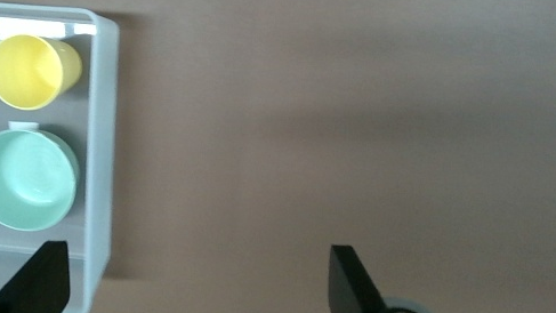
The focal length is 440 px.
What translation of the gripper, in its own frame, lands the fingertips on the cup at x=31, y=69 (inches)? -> 8.4 in to the left, 2.7 in up, 13.4 in forward
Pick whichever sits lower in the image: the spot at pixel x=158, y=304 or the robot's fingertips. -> the spot at pixel x=158, y=304
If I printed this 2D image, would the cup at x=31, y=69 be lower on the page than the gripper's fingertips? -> no
